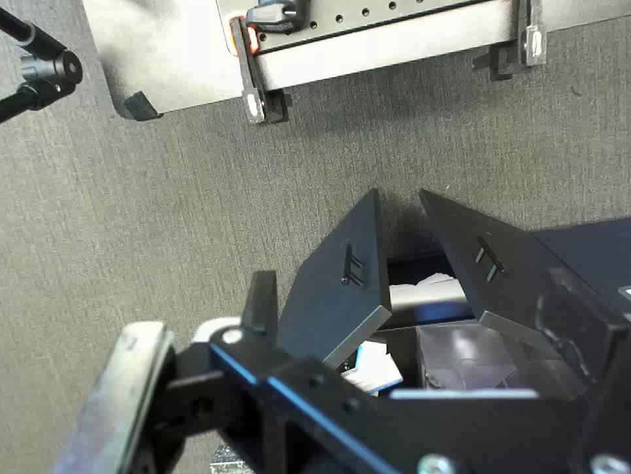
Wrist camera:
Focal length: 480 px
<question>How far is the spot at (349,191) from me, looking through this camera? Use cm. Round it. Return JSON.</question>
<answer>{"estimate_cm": 142}</answer>
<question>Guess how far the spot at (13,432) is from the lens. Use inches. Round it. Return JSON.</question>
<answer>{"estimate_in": 73}</answer>
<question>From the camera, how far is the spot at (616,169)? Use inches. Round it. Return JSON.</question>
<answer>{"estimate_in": 51}</answer>
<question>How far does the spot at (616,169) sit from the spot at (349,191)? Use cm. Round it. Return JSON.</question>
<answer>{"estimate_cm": 73}</answer>
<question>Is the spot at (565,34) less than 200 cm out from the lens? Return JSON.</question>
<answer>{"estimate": true}</answer>
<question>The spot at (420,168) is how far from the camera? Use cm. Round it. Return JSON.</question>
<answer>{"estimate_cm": 137}</answer>
